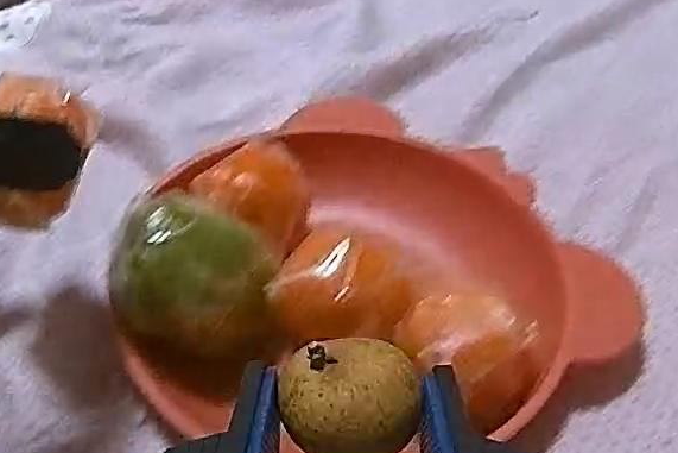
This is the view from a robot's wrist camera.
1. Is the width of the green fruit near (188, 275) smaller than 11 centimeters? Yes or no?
yes
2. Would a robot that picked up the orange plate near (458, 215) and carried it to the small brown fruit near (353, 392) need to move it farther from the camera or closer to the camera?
closer
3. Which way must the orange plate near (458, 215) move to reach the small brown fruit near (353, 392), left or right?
left
